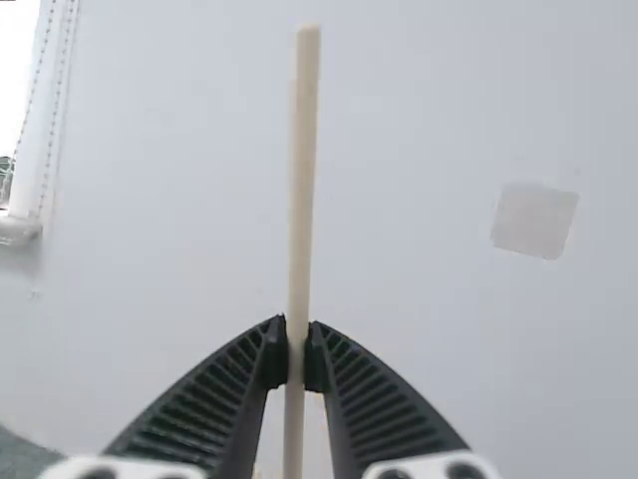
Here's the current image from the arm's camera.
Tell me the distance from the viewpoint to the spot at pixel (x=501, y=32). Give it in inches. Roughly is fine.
I'd estimate 15 inches.
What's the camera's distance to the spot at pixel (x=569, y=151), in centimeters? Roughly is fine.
37 centimeters.
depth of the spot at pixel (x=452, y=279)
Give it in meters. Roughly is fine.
About 0.39 meters.
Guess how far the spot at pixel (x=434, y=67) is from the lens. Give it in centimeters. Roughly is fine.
Roughly 39 centimeters from the viewpoint.
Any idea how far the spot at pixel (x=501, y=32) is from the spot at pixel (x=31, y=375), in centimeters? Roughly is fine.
Just about 61 centimeters.
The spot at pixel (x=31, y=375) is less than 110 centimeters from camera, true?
yes
